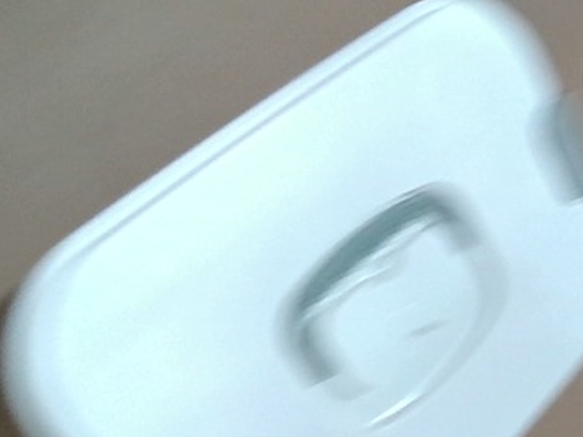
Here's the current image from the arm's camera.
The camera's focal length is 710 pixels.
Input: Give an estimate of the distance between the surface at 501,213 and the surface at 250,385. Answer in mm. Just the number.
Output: 181
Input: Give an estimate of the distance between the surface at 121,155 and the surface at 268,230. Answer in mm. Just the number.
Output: 166
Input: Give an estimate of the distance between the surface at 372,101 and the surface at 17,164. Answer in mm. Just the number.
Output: 214
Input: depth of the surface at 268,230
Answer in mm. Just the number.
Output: 336
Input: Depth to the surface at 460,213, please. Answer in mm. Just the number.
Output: 390
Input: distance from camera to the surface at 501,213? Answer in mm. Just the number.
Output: 405
